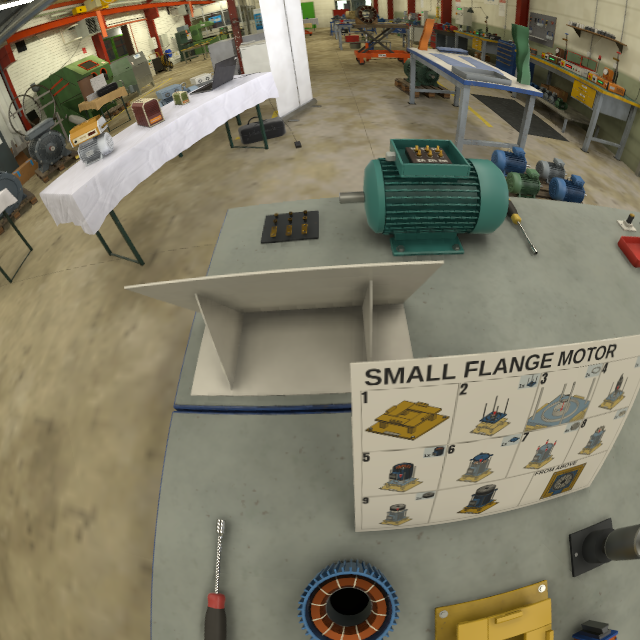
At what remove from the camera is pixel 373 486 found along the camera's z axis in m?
0.37

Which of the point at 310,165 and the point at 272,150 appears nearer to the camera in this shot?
the point at 310,165

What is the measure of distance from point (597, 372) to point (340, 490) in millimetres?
402

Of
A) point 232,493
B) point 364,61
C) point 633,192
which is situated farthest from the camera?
point 364,61

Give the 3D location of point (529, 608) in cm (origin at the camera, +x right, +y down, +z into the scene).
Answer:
(29.3, 40.4, 26.8)

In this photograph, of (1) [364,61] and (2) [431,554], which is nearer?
(2) [431,554]

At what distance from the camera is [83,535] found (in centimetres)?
104.4

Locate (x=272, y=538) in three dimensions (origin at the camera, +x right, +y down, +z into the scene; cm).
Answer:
(-7.3, 33.5, 42.8)

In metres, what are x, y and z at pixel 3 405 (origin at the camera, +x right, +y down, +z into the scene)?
(-2.192, 0.592, 1.486)

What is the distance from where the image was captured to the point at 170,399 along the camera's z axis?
1466mm

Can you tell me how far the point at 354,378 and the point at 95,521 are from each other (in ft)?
5.27

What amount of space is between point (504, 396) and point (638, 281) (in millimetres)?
824

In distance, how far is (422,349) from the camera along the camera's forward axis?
0.60 metres

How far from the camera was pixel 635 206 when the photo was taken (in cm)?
214.7

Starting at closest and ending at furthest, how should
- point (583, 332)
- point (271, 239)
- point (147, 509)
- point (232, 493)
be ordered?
point (232, 493) → point (583, 332) → point (271, 239) → point (147, 509)

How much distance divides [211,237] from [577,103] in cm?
572.5

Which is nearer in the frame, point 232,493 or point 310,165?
point 232,493

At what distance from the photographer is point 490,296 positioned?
0.66 metres

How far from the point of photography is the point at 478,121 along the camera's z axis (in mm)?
3245

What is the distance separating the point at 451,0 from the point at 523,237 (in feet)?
36.49

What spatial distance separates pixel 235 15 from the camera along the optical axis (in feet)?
13.82

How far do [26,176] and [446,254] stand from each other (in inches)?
309.81

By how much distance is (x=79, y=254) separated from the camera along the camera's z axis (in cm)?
234.2
